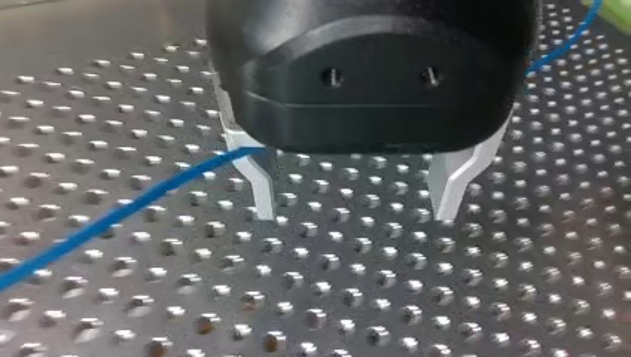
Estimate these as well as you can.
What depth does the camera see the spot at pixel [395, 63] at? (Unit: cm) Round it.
About 7 cm
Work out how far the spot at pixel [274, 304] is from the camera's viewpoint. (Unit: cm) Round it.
About 20 cm
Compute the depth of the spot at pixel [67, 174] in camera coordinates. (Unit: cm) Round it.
About 22 cm
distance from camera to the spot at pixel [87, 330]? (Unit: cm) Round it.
About 18 cm
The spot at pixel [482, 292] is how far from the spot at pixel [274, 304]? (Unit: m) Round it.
About 0.10 m
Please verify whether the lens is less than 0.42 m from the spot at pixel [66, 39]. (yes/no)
Yes
